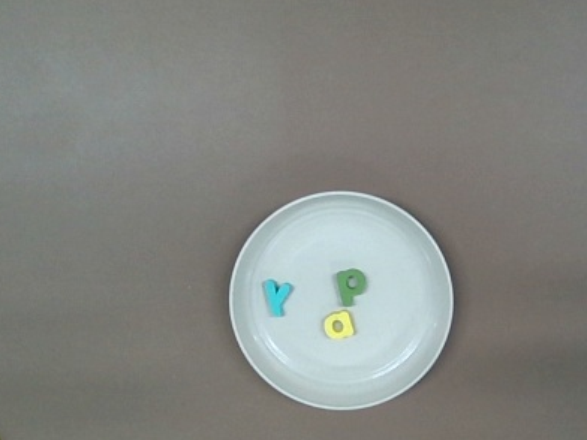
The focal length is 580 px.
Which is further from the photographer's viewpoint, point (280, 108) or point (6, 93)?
point (6, 93)

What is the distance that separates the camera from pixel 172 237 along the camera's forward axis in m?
0.548

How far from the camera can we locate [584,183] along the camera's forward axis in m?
0.489

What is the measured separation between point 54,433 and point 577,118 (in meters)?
0.576

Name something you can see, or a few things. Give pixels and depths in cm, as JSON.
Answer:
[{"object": "beige plate", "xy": [342, 229], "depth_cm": 51.9}]

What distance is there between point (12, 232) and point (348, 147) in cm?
32.5

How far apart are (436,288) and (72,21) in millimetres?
399

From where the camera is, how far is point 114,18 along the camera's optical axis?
1.763 ft

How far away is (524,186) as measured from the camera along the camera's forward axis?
497 mm

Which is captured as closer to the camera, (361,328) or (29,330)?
(361,328)

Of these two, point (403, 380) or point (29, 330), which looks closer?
point (403, 380)

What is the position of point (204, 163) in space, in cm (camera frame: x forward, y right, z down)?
(53.8, -7.9, -5.0)

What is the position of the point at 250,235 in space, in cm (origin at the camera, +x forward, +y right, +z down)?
(53.8, -3.8, 1.5)

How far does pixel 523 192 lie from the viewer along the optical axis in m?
0.498

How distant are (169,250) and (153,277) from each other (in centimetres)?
3.1

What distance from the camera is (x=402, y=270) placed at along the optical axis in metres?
0.514

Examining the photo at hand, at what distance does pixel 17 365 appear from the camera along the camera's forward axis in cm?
58.3

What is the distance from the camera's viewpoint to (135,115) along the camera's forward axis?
1.780 feet
